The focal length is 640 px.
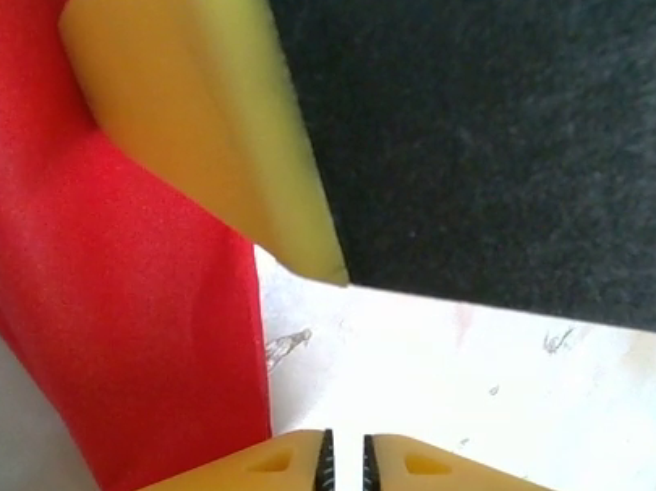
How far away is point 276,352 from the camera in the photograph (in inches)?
3.96

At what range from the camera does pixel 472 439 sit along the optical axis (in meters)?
0.134

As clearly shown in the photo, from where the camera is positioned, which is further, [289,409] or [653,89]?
[289,409]

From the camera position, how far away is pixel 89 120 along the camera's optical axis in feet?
0.250

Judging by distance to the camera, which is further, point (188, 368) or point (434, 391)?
point (434, 391)

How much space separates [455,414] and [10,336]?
0.086 metres

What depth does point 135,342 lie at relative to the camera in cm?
8.4

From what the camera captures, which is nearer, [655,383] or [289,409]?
[289,409]

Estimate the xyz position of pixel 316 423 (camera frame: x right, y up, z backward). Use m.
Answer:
(-0.002, -0.030, -0.108)

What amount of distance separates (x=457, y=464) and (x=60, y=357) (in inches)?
1.99

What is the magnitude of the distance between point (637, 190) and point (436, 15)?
0.77 inches

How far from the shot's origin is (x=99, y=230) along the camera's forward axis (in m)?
0.079

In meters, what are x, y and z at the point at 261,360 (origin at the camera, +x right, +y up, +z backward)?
(-0.010, -0.017, -0.097)

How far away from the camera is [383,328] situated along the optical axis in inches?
4.48

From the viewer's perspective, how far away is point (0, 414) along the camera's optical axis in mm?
78

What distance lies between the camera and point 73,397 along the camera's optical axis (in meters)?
0.080

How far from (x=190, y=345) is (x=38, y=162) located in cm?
3.2

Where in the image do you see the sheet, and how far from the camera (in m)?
[80, 258], 0.078 m
